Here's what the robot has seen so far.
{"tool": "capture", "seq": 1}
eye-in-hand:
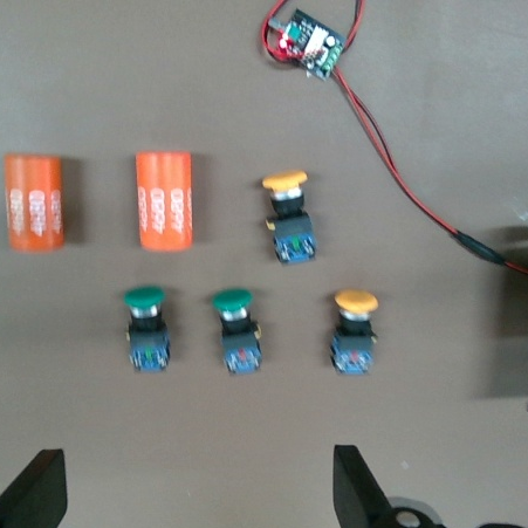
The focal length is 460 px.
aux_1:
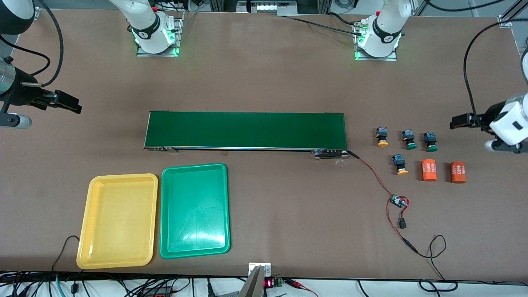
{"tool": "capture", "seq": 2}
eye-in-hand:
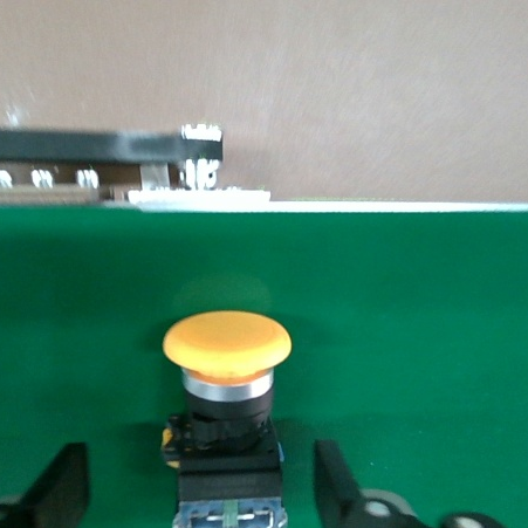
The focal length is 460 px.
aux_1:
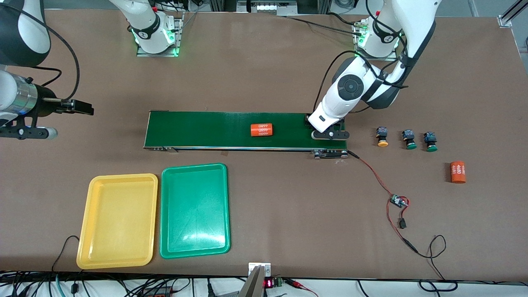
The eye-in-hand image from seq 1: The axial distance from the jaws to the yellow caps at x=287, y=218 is 25.0 centimeters.
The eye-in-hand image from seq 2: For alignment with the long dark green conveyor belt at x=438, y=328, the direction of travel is right.
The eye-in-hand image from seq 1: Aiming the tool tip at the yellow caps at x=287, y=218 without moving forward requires 6.0 centimeters to the right and 10.1 centimeters up.
